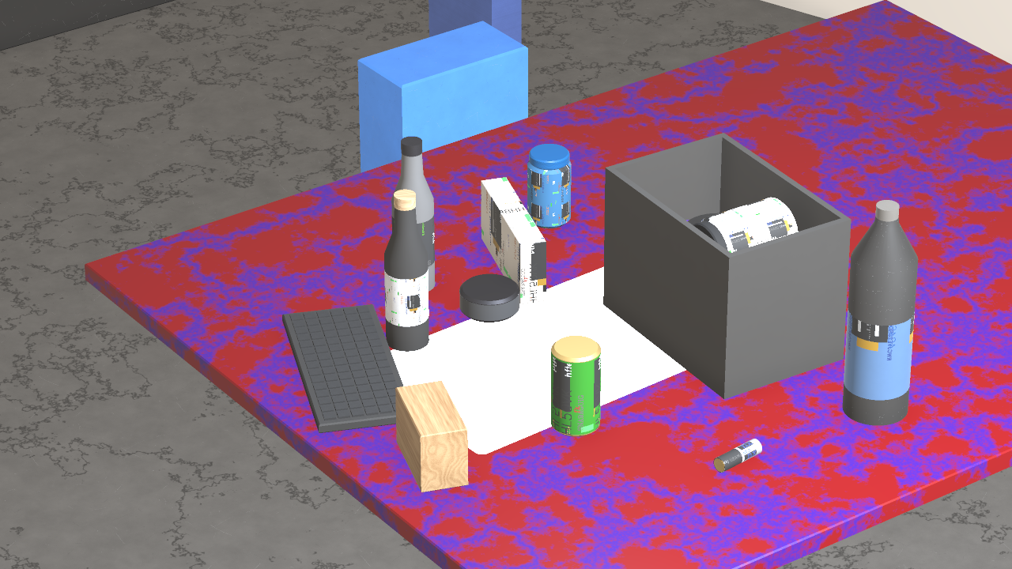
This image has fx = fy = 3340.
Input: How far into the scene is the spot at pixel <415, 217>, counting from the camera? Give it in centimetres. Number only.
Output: 456
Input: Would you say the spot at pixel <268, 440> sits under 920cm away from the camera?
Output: Yep
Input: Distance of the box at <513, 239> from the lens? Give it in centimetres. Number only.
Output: 473
